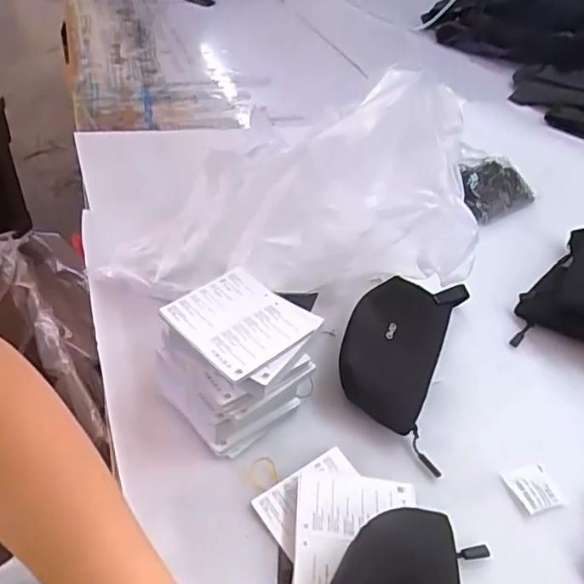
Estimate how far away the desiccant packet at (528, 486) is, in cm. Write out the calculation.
Edge pixels: (501, 474), (563, 505)
True size: about 5.9 cm
Apparent size = sqrt((563 - 501)^2 + (505 - 474)^2) = 69 px
Focal length: about 550 px
Depth = focal length * true size / apparent size = 550 * 5.9 / 69 = 47.0 cm
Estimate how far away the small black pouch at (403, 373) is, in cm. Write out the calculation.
Edge pixels: (465, 284), (435, 477)
True size: about 20.0 cm
Apparent size = sqrt((465 - 435)^2 + (477 - 284)^2) = 195 px
Depth = focal length * true size / apparent size = 550 * 20.0 / 195 = 56.4 cm
